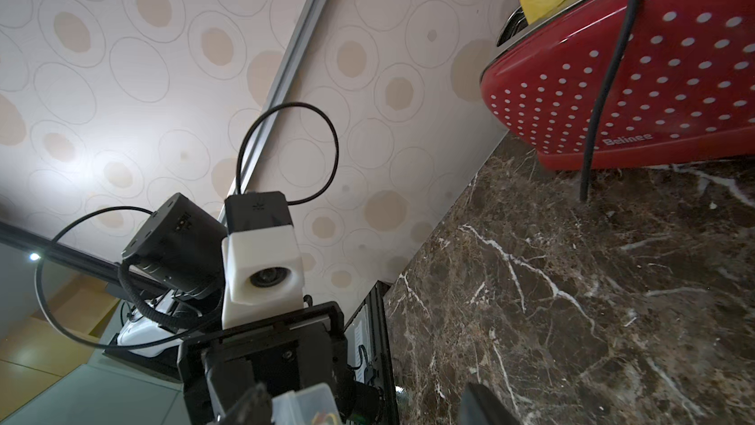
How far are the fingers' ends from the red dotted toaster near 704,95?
0.329 m, roughly.

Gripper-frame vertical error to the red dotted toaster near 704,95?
Move 0.071 m up.

